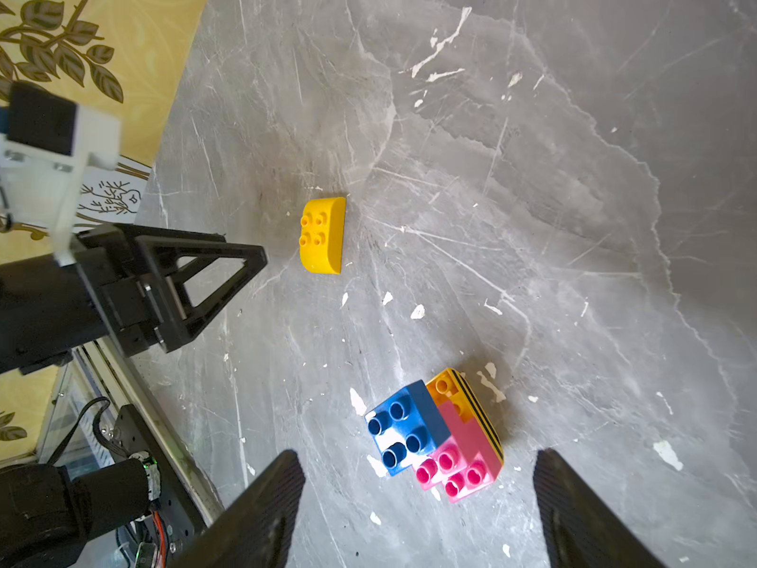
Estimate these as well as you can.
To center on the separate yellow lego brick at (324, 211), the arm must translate left.
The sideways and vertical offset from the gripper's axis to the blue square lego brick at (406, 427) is 4mm left and 43mm down.
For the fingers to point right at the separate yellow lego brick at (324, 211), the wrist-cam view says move up.
